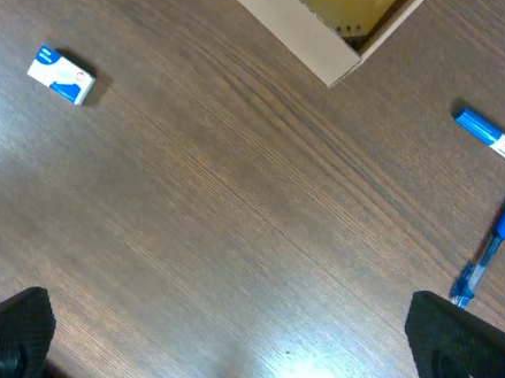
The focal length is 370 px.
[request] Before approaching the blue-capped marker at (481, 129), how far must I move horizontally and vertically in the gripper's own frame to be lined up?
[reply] right by 21.4 cm, then down by 2.9 cm
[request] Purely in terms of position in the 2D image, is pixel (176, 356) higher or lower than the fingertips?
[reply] lower
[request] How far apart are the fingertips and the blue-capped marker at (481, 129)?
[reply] 31.9 cm
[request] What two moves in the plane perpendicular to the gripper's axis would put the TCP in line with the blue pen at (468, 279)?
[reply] right by 21.4 cm, then down by 15.9 cm
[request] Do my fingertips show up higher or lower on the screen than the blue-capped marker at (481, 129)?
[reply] lower
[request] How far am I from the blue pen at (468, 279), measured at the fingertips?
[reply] 33.0 cm
